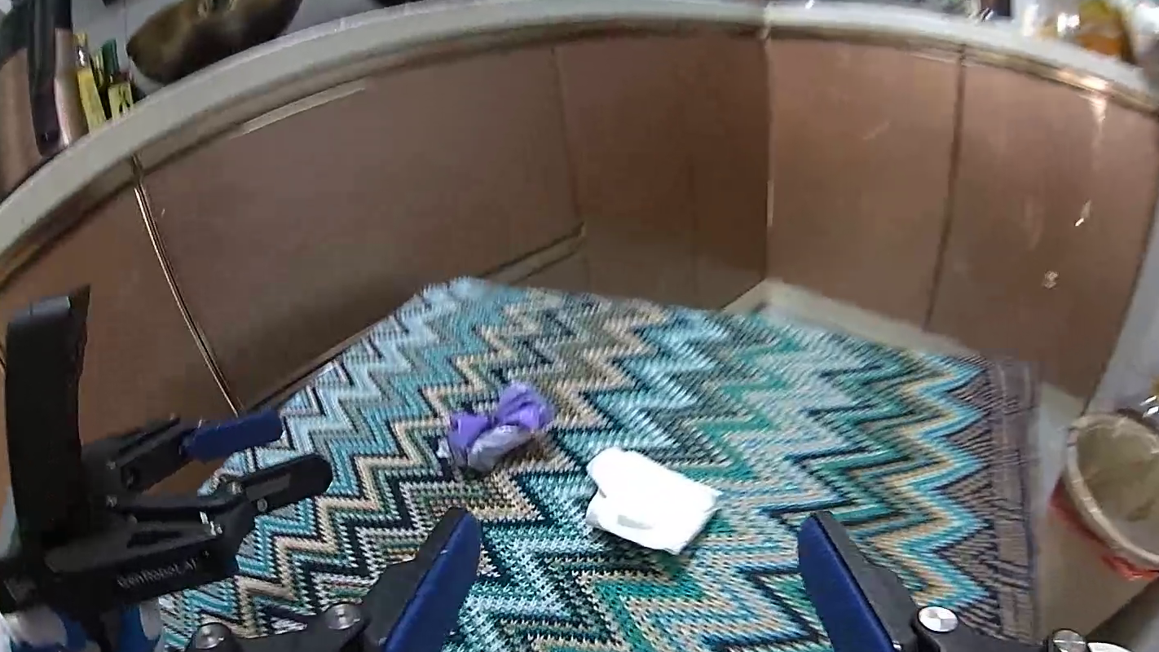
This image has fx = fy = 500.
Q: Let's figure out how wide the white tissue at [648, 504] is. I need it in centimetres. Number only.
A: 6.6
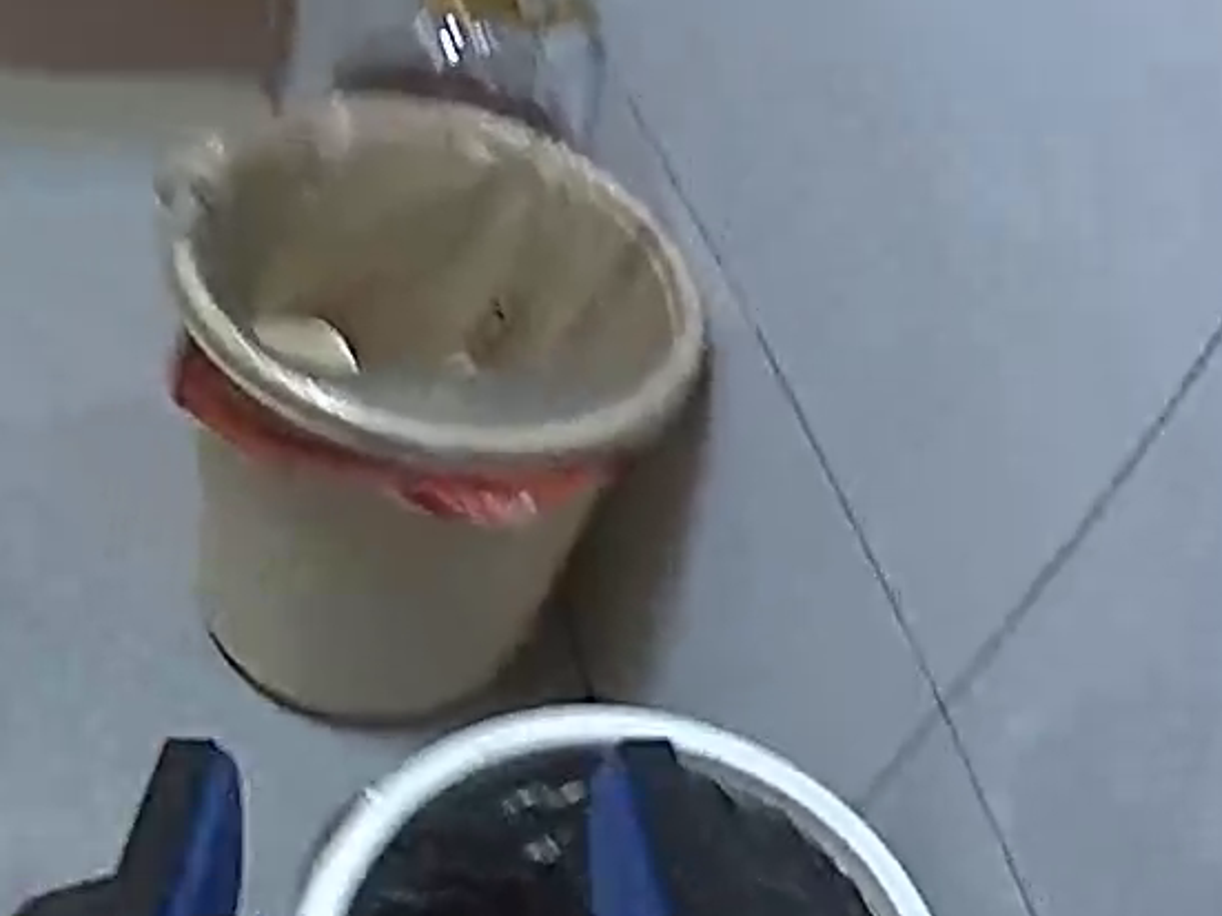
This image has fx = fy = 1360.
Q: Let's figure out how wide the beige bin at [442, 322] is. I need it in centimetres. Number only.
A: 23.4
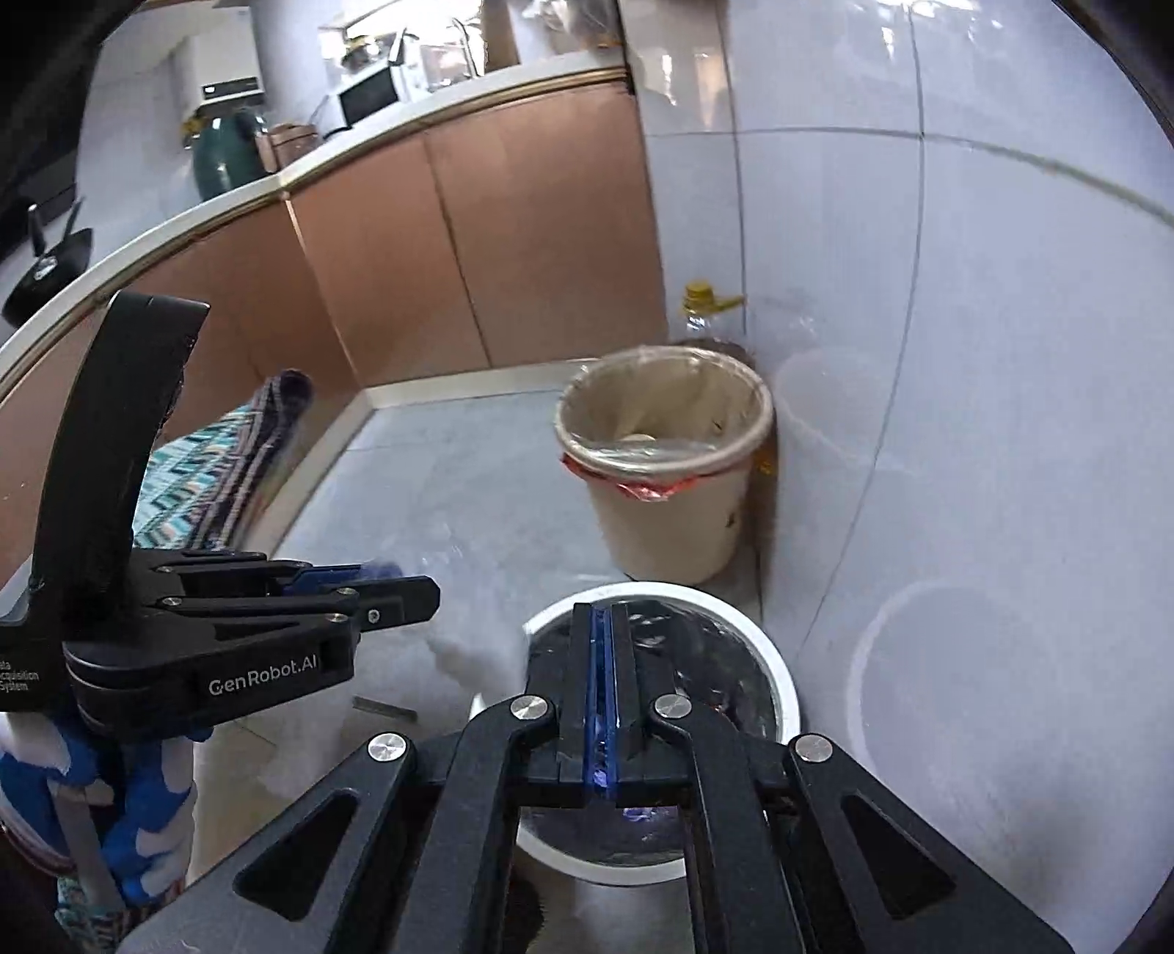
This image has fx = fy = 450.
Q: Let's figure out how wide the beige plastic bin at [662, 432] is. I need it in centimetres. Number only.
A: 23.7
